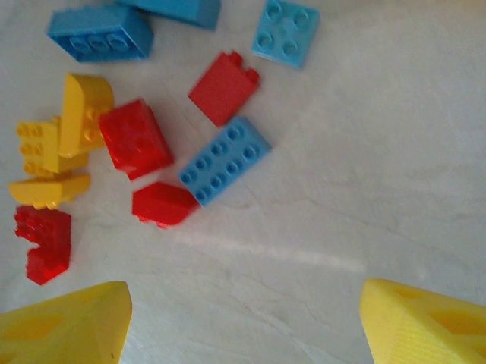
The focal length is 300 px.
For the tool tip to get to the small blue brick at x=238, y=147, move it 0.3 centimeters to the left, 0.6 centimeters up and 12.0 centimeters forward.
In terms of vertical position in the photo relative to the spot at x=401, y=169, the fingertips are further down.
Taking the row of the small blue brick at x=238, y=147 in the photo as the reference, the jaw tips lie below it.
